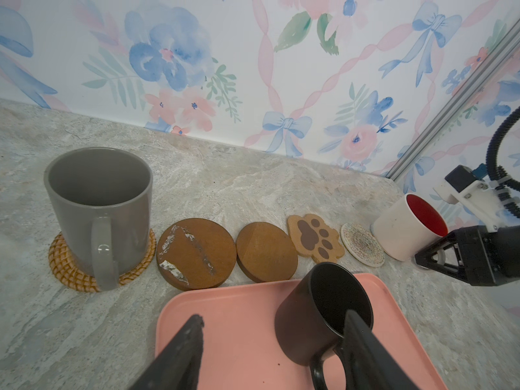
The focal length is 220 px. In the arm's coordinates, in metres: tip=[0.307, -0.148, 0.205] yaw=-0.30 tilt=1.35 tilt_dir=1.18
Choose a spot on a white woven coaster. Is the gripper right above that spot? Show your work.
White woven coaster: pixel (363, 244)
Going straight down, the gripper lands: below the picture
Gap right in the picture ≈ 0.290 m
Gap up in the picture ≈ 0.261 m
Picture right, in the arm's axes = (cos(yaw), sin(yaw)) = (cos(-0.30), sin(-0.30)) = (0.955, -0.296)
Picture up, in the arm's axes = (-sin(yaw), cos(yaw)) = (0.296, 0.955)
Move = gap right × picture right + gap up × picture up = 0.290 × (0.955, -0.296) + 0.261 × (0.296, 0.955) = (0.354, 0.163) m
Target = tip + move = (0.307, -0.148) + (0.354, 0.163) = (0.661, 0.015) m
Length of the move = √(0.354² + 0.163²) = 0.390 m
Lined up (within 0.02 m)? 0.390 ≥ 0.02, so no
